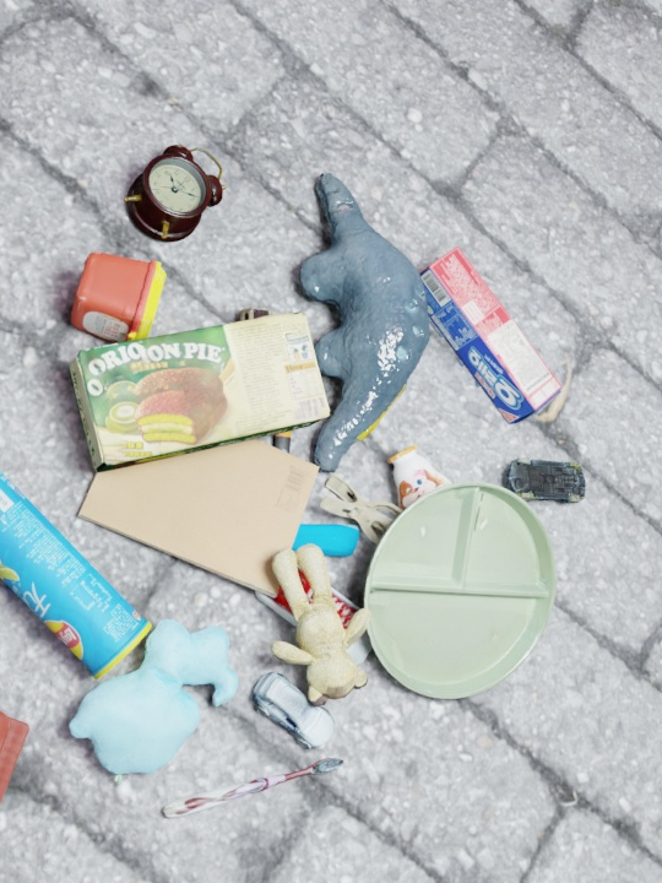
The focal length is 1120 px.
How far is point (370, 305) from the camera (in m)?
1.186
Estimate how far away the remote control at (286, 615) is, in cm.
114.6
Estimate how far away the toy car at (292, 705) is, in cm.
110.2
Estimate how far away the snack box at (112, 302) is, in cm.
111.9
